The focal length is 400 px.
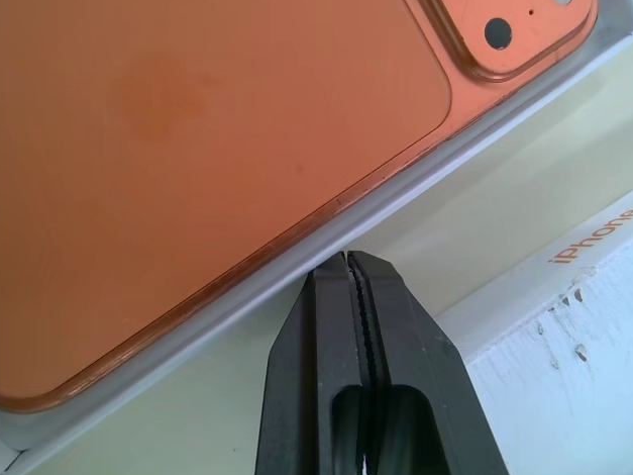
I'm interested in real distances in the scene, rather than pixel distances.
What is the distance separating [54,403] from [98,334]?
17mm

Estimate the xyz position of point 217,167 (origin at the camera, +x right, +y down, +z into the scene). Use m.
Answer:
(-0.020, -0.015, 0.082)

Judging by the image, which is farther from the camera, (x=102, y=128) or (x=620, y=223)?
(x=620, y=223)

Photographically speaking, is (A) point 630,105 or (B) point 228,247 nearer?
(B) point 228,247

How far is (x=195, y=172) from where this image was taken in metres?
0.081

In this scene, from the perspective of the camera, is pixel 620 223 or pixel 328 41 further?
pixel 620 223

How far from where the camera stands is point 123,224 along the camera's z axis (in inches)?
3.06

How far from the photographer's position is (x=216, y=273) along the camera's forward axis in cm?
8.1

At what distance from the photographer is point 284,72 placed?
3.09 inches

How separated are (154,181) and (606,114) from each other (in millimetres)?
126

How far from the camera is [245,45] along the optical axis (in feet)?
0.255

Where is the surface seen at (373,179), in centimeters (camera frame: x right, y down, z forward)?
(1.2, -1.2, 8.4)

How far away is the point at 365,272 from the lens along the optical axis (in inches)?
3.23

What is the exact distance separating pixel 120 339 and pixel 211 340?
0.018 metres

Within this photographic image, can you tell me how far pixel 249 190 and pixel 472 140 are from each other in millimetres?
52

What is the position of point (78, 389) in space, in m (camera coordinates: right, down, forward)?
(-0.049, 0.031, 0.080)

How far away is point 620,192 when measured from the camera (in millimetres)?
118

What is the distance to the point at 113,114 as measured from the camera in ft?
0.256

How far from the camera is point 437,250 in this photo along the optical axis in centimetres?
10.8

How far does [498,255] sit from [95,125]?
10.3cm

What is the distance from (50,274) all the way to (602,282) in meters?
0.126
